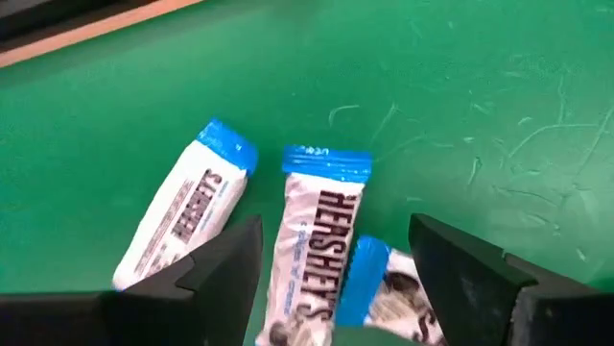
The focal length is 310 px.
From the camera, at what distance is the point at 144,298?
0.042 meters

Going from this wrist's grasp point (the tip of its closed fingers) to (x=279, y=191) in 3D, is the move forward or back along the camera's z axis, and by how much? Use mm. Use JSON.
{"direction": "forward", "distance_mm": 24}

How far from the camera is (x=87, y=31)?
5.84 inches

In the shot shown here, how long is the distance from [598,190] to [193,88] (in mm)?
168

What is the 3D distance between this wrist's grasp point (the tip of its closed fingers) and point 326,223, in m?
0.009

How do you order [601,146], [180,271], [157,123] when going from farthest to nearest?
[157,123] → [601,146] → [180,271]

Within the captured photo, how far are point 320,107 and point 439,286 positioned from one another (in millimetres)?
81

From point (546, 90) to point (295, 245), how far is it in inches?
4.45

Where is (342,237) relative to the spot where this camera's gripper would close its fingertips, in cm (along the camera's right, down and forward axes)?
(0.0, 0.5, 0.8)

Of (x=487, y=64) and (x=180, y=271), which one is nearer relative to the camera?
(x=180, y=271)

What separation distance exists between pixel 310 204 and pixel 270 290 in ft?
0.130

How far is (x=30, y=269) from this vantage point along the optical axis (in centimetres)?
15.2

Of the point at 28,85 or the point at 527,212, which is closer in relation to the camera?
the point at 527,212

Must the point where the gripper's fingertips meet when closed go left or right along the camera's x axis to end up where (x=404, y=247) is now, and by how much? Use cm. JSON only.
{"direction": "right", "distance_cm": 2.6}

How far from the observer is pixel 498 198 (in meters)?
0.120

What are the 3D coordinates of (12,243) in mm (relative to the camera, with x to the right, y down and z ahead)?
(-150, 35, 154)

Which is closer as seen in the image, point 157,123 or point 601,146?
point 601,146

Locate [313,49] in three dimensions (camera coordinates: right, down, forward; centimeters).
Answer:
(0.0, -5.3, 13.2)

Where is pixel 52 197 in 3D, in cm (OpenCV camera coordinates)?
(-12.8, 1.1, 15.1)

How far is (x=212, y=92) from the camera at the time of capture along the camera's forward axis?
0.139 m

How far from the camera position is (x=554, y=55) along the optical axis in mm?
118

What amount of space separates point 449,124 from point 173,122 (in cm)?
12.0

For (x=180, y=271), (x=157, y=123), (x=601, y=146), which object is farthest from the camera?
(x=157, y=123)

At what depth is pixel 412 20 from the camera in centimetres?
12.6

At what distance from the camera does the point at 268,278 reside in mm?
132

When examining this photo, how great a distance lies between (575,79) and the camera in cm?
11.7
